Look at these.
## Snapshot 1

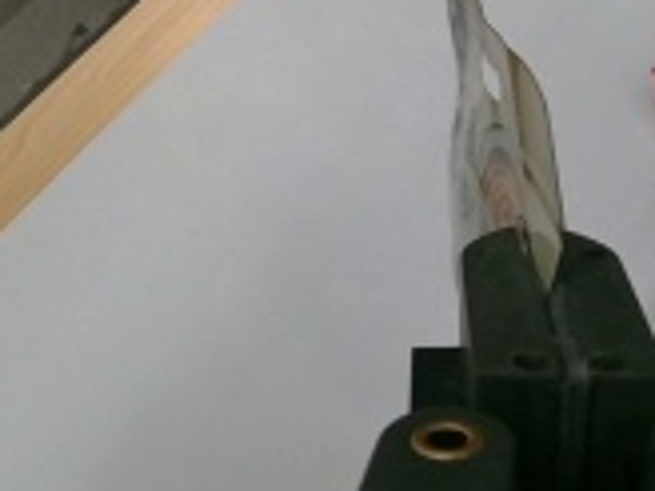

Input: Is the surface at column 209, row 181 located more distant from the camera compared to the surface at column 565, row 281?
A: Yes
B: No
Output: A
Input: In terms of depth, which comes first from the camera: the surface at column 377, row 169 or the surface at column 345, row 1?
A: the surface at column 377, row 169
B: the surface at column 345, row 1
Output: A
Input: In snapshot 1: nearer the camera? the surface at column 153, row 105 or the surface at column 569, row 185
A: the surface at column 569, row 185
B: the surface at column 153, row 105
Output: A
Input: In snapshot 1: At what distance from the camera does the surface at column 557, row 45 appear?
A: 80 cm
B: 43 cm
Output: B
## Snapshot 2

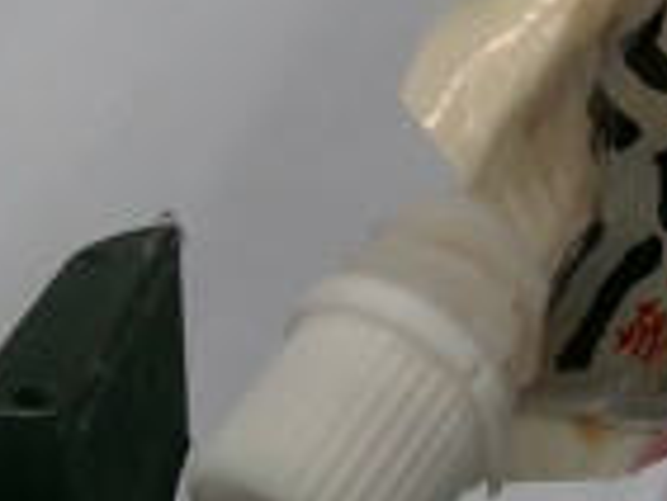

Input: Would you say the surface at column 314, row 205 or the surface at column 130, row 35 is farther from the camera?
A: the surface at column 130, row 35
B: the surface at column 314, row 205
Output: A
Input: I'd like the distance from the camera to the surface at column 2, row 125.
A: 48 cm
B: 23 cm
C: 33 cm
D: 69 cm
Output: C
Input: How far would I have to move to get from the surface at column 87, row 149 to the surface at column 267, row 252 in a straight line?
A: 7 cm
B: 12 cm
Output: A
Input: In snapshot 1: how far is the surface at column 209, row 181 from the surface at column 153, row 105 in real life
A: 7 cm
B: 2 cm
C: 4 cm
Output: A
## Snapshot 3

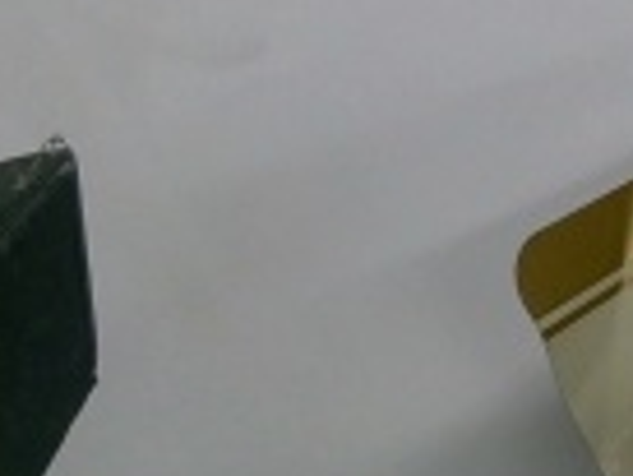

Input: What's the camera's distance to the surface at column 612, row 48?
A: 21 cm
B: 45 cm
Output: A
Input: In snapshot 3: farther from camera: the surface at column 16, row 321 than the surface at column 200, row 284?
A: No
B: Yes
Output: A
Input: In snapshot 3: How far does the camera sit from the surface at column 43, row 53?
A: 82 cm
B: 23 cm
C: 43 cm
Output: B
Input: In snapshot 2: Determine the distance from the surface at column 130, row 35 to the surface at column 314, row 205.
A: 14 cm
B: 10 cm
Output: B
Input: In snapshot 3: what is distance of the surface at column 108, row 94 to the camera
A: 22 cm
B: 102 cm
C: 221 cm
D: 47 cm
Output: A
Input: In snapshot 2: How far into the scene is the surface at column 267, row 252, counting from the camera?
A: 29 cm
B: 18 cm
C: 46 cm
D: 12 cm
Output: A
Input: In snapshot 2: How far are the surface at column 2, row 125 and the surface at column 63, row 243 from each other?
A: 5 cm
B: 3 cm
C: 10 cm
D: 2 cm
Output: A
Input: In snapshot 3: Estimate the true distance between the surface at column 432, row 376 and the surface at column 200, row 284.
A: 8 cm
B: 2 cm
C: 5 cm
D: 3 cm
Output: C
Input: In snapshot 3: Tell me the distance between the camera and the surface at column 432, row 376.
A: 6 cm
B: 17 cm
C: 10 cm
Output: B
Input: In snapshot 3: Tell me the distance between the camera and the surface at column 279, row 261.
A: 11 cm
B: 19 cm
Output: B
